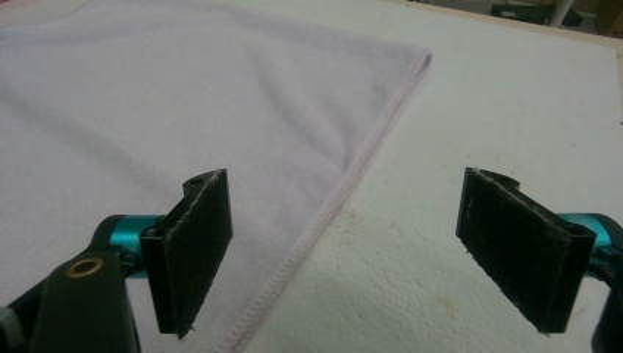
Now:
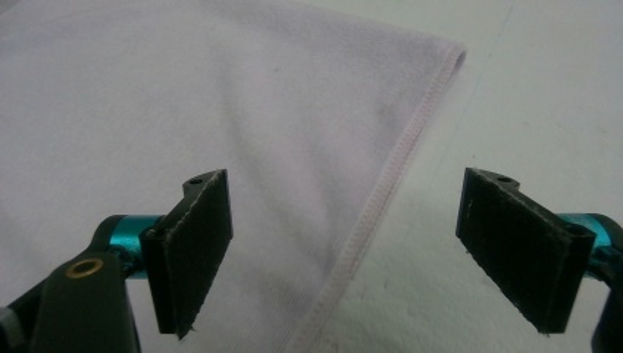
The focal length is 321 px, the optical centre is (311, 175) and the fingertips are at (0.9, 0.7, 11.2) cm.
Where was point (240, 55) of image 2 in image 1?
[268, 52]
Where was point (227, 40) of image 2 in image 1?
[257, 43]
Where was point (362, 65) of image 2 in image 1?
[360, 61]
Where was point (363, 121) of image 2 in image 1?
[364, 92]
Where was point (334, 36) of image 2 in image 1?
[339, 43]
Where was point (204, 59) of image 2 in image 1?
[240, 54]
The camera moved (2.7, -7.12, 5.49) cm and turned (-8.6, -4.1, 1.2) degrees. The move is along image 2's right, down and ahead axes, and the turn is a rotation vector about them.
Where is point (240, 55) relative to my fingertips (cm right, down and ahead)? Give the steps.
Match in image 1: (268, 52)
Lens distortion: small
Without the rotation = (268, 52) rotated by (8.6, 4.1, -1.2) degrees = (286, -5)
Shift in y = -5 - 55 = -60 px
Pixels from centre = -5 - 175 = -180 px
Depth = (focal length · move down - pixels from centre · move ahead) / shift = (321 · (-7.12) - (-180) · 5.49) / (-60) = (-2285.52 - (-988.2)) / (-60) = -1297.32 / (-60) = 21.6 cm
Right of the camera = (x - centre x) · depth / focal length = (240 - 311) · 21.6 / 321 = -4.8 cm
Down from the camera = (y - centre y) · depth / focal length = (55 - 175) · 21.6 / 321 = -8.1 cm
From the fingertips = (right, down, depth) - fingertips = (-4.8, -8.1, 21.6) - (0.9, 0.7, 11.2) = (-5.7, -8.8, 10.4) cm
Is that point where the fingertips would close? no
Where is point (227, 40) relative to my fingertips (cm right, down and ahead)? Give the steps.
Match in image 1: (257, 43)
Lens distortion: small
Without the rotation = (257, 43) rotated by (8.6, 4.1, -1.2) degrees = (274, -15)
Shift in y = -15 - 40 = -55 px
Pixels from centre = -15 - 175 = -190 px
Depth = (focal length · move down - pixels from centre · move ahead) / shift = (321 · (-7.12) - (-190) · 5.49) / (-55) = (-2285.52 - (-1043.1)) / (-55) = -1242.42 / (-55) = 22.6 cm
Right of the camera ≈ -6.0 cm
Down from the camera ≈ -9.7 cm
From the fingertips = (right, down, depth) - fingertips = (-6.0, -9.7, 22.6) - (0.9, 0.7, 11.2) = (-6.9, -10.4, 11.4) cm
Is that point where the fingertips would close? no
